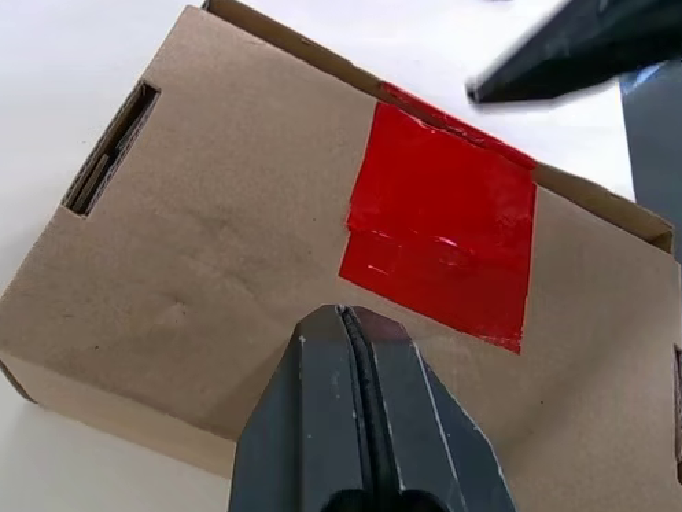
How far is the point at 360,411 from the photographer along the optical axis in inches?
2.54

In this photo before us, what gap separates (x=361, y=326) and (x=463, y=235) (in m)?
0.05

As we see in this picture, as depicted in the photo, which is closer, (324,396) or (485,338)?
(324,396)

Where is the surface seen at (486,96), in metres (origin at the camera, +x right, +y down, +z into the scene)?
(0.031, -0.034, 0.120)

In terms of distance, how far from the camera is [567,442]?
10.9cm

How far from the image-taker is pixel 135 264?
9.3cm

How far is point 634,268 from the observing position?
136 millimetres

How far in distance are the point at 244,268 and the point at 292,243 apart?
11 mm

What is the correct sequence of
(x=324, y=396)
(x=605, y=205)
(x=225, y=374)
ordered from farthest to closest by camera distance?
(x=605, y=205) → (x=225, y=374) → (x=324, y=396)

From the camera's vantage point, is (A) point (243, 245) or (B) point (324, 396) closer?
(B) point (324, 396)

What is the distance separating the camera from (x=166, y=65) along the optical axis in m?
0.11

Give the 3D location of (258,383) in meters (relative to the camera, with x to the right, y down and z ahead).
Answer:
(-0.014, 0.022, 0.092)

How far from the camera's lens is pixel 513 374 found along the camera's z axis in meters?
0.11

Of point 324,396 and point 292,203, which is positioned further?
point 292,203

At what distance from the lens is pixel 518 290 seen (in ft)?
0.40

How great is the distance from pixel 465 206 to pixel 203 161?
58mm

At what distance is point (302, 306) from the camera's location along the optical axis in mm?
101

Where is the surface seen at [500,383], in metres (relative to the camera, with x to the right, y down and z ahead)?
(0.032, 0.026, 0.110)

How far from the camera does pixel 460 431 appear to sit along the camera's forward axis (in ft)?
0.21

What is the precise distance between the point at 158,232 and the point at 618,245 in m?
0.11

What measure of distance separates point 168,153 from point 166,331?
0.04 metres

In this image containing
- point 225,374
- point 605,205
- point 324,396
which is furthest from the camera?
point 605,205

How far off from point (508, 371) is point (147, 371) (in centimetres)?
7.1
